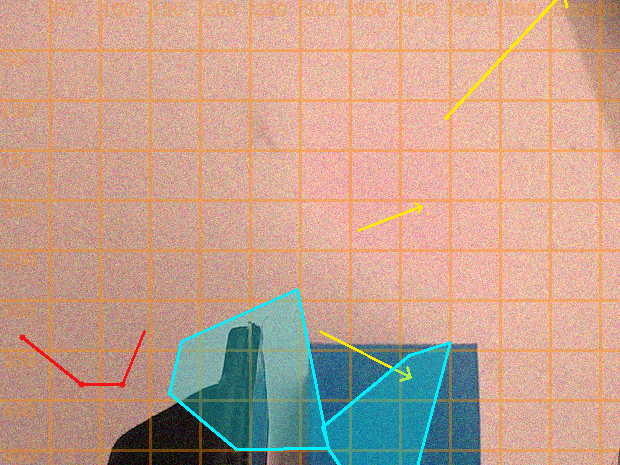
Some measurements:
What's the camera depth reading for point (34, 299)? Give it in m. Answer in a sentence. Its depth is about 0.263m.
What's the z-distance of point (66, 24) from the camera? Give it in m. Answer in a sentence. I'd say 0.326m.
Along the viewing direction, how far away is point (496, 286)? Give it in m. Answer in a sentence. Point (496, 286) sits about 0.285m away.
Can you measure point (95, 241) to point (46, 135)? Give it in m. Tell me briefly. Straight line: 0.066m.
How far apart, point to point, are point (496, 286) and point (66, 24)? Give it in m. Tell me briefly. Straight line: 0.263m.
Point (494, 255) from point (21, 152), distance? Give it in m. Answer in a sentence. That's roughly 0.229m.
